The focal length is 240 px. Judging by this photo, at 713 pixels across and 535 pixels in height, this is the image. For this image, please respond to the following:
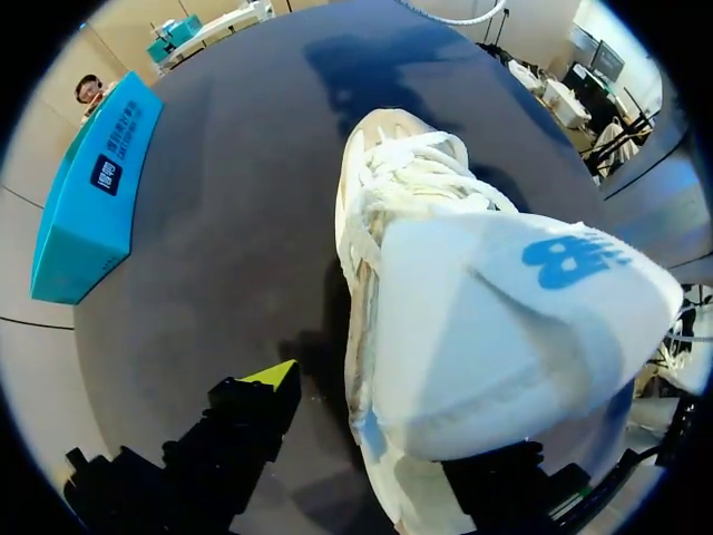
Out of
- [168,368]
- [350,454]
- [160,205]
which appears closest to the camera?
[350,454]

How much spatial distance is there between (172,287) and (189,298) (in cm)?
3.2

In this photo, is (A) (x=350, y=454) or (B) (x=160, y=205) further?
(B) (x=160, y=205)

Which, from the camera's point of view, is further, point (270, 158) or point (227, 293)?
point (270, 158)

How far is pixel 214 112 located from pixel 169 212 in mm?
166

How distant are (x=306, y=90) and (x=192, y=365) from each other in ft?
1.11

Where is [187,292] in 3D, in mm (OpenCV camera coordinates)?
(-165, 19, 190)

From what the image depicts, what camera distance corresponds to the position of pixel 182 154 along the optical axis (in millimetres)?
228

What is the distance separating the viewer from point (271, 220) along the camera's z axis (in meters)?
0.20

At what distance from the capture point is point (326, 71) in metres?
0.23

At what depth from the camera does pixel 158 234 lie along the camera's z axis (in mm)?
207

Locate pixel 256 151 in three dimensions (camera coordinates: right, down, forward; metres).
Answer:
(-0.104, -0.131, 0.213)

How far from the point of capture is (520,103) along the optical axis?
205mm

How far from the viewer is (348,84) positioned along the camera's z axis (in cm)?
22.4

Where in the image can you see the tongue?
[500, 322]

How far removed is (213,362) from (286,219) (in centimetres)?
14.8

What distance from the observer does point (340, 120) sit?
0.693 ft

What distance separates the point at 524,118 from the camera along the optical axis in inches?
7.85
